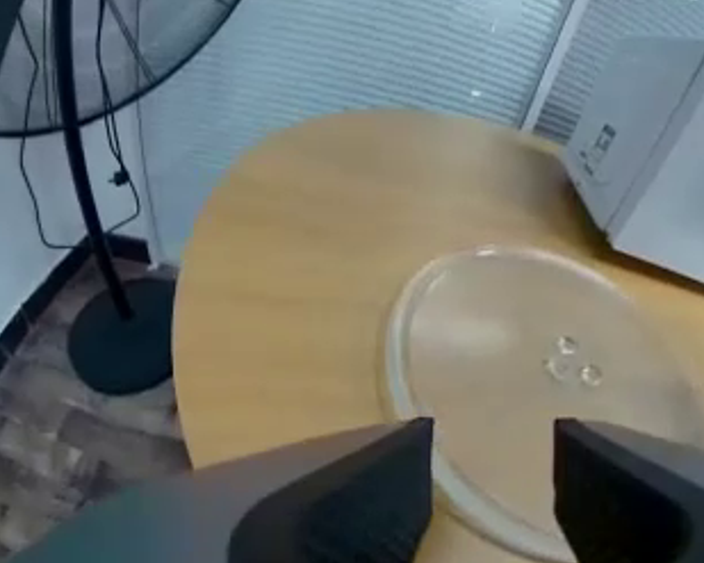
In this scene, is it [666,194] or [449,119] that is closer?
[666,194]

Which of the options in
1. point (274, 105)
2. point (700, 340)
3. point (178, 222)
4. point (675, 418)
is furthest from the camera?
point (178, 222)

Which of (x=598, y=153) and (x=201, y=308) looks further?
(x=598, y=153)

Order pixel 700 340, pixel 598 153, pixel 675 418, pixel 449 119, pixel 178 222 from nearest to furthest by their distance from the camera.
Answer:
pixel 675 418 < pixel 700 340 < pixel 598 153 < pixel 449 119 < pixel 178 222

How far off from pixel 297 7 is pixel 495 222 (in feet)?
2.42

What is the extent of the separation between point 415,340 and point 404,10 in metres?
0.79

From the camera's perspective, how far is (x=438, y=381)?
0.609 ft

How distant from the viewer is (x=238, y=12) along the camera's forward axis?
0.73m

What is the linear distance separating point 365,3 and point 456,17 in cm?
21.1

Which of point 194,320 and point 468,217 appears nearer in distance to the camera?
point 194,320

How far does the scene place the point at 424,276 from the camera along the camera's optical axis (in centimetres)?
24.8

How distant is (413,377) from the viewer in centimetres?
18.7

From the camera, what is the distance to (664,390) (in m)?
0.18

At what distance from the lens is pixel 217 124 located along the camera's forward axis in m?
0.93

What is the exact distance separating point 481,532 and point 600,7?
38.66 inches

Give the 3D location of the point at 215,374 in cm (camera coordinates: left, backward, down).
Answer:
(7.1, -18.2, 4.6)

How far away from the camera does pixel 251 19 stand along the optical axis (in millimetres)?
738

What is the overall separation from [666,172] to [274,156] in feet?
1.32

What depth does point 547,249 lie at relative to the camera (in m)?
0.31

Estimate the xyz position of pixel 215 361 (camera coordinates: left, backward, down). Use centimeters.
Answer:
(7.2, -18.7, 4.1)

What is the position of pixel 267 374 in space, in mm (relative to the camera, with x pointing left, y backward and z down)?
(45, -186, 48)

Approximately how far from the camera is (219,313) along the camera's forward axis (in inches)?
8.30

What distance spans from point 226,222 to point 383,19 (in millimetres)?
699
